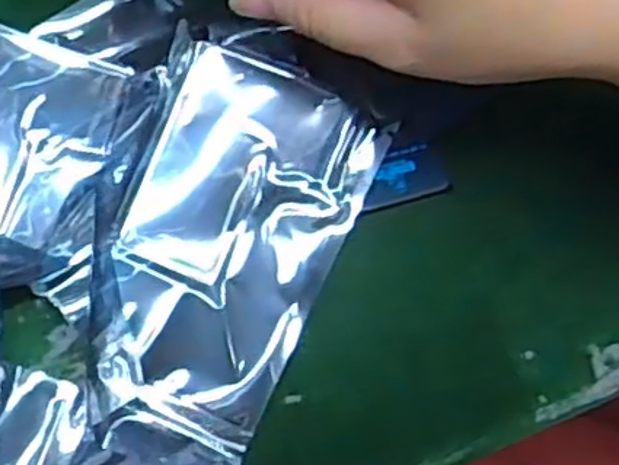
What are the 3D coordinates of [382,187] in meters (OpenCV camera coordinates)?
(0.026, -0.016, 0.323)

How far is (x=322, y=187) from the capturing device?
1.007 feet

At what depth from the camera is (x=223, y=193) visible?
30.7cm

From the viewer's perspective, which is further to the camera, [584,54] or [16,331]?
[16,331]

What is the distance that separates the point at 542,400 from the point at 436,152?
0.094 m

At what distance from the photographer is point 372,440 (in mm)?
305

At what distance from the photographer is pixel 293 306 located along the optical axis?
1.005 ft

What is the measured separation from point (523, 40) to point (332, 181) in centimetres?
9.6

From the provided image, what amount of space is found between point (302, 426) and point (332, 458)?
0.049 feet

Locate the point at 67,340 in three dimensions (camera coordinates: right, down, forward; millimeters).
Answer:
(-84, 37, 300)

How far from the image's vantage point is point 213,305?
299mm

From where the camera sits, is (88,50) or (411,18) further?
(88,50)

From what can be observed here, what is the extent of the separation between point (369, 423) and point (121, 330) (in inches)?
3.57

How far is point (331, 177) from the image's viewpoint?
1.011 ft

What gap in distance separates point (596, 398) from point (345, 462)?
91 mm

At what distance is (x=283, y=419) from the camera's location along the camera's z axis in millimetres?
303

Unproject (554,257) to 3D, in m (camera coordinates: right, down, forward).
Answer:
(0.086, 0.009, 0.324)

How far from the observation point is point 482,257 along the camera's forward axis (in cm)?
32.4

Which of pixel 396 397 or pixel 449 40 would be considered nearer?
pixel 449 40

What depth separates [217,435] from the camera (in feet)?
0.959

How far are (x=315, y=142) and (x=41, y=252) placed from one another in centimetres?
10.0
